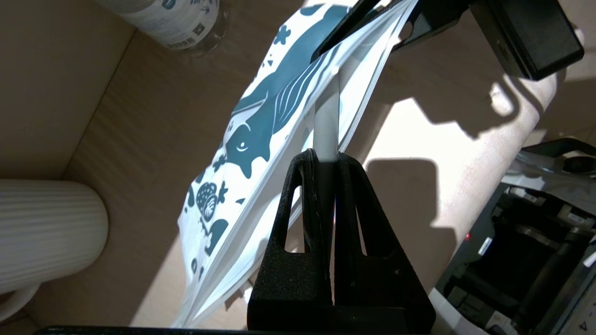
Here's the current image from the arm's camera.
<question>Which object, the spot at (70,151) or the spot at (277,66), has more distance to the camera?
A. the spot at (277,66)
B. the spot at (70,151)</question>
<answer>B.</answer>
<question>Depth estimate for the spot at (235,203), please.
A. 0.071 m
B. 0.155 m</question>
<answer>B.</answer>
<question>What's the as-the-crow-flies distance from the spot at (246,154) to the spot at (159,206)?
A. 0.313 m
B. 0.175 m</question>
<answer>B.</answer>
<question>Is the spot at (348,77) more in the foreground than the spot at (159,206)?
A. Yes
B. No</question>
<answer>A.</answer>
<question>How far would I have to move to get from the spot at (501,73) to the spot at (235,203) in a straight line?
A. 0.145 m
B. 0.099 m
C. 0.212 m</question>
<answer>C.</answer>
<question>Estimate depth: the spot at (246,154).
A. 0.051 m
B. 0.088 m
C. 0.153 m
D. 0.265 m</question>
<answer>C.</answer>
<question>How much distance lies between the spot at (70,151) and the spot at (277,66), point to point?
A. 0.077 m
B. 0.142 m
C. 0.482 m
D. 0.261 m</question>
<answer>D.</answer>
